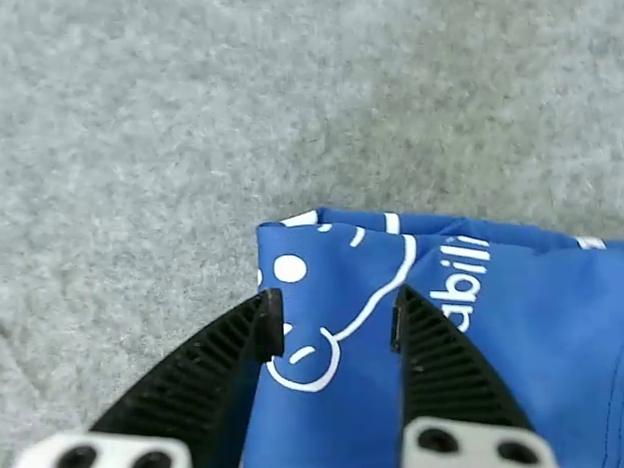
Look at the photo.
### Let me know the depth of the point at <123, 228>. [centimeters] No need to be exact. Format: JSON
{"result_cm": 19}

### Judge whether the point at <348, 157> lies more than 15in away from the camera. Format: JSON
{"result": false}

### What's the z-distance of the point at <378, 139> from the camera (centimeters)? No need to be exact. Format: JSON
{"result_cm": 20}

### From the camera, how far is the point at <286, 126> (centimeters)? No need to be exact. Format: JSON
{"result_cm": 20}

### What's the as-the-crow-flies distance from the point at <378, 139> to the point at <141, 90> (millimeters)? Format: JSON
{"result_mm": 103}

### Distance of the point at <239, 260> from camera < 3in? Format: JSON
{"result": false}

